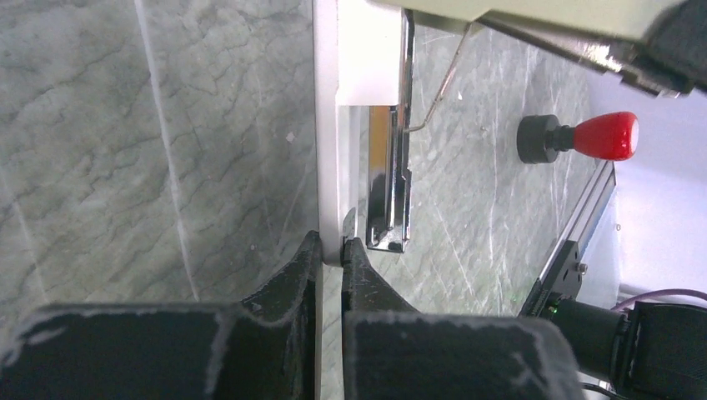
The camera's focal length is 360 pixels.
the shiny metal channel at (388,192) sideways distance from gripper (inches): right 0.7
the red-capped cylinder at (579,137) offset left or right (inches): right 7.1
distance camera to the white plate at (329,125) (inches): 4.6
